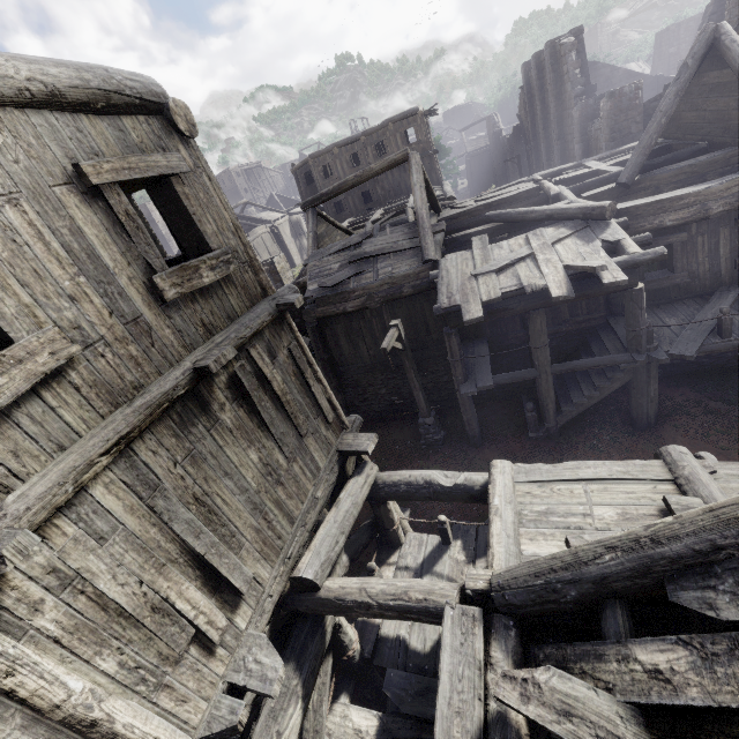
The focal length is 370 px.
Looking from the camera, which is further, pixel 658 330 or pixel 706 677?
pixel 658 330

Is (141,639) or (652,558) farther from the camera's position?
(141,639)

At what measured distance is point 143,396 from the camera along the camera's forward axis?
11.8ft

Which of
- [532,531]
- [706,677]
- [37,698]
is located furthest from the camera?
[532,531]

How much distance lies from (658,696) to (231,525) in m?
3.96

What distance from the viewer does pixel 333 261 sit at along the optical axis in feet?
45.2

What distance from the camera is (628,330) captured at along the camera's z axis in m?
9.46

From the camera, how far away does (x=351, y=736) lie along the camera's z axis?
5500 millimetres

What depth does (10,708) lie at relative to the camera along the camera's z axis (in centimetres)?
251

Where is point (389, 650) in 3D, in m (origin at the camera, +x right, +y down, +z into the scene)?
(0.35, 4.83, 6.35)

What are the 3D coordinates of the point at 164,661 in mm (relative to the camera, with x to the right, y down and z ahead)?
(-1886, 2683, 3400)

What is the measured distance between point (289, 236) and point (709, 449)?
148 ft

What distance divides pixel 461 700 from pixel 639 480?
11.5 feet

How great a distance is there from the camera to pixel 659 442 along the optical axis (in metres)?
10.1

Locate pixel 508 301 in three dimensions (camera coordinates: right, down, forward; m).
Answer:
(3.62, -1.76, 9.62)

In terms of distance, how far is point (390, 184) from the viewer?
1132 inches

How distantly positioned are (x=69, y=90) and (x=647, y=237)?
10895 mm

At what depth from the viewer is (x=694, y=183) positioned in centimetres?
1130

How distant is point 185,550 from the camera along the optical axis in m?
3.75

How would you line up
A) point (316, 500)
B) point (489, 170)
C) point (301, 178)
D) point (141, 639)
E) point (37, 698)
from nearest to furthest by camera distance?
point (37, 698)
point (141, 639)
point (316, 500)
point (301, 178)
point (489, 170)

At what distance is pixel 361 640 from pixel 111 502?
17.2 feet

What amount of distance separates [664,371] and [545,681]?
12654mm
